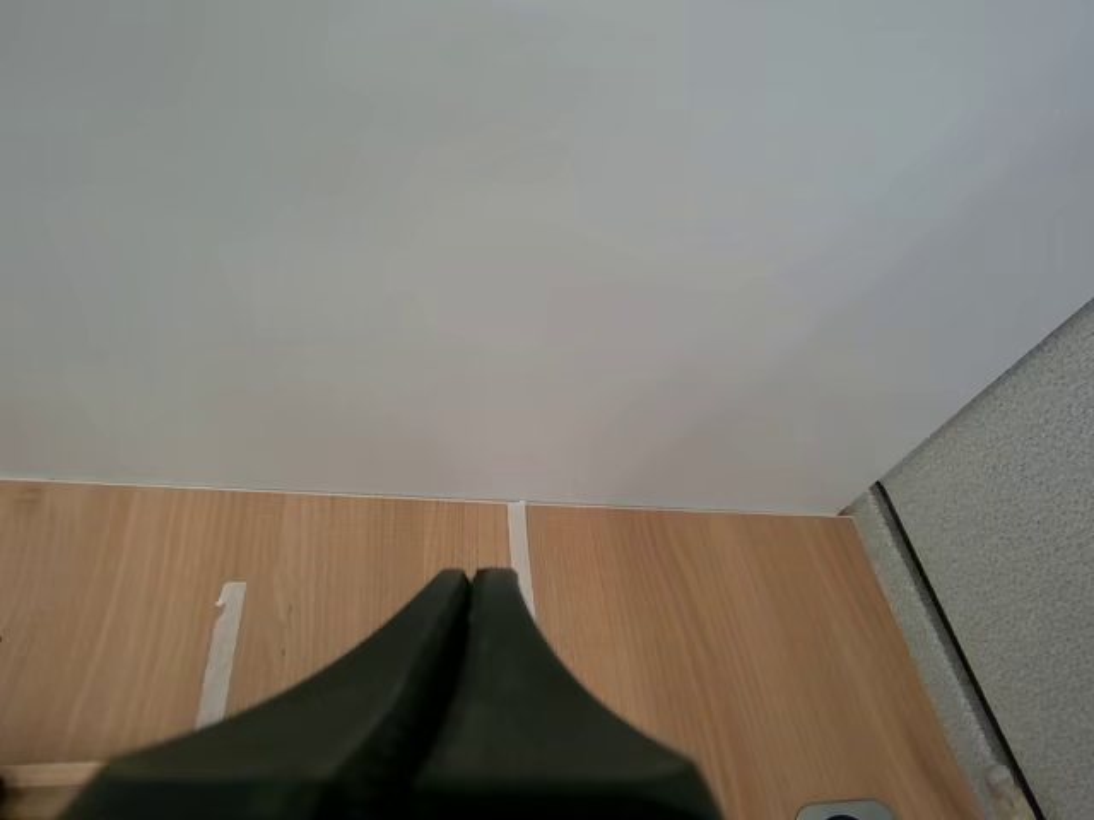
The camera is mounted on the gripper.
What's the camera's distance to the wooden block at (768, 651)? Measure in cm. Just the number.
42.5
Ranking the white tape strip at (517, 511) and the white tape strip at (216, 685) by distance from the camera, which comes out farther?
white tape strip at (517, 511)
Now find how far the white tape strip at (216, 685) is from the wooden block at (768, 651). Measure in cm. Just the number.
32.3
